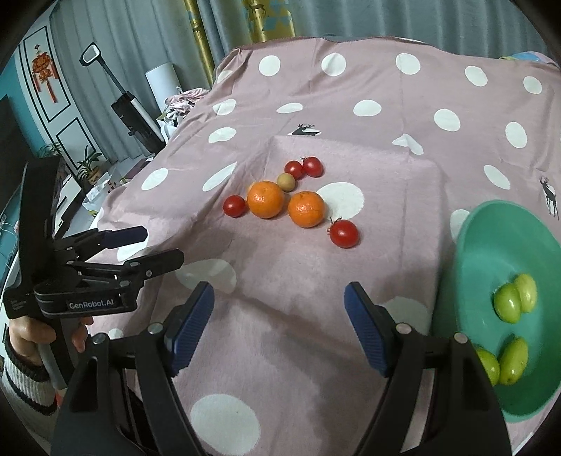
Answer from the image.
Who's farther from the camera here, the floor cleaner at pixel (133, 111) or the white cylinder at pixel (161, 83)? the floor cleaner
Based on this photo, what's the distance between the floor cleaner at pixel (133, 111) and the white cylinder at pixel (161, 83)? 12.4 inches
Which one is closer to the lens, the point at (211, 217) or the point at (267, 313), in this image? the point at (267, 313)
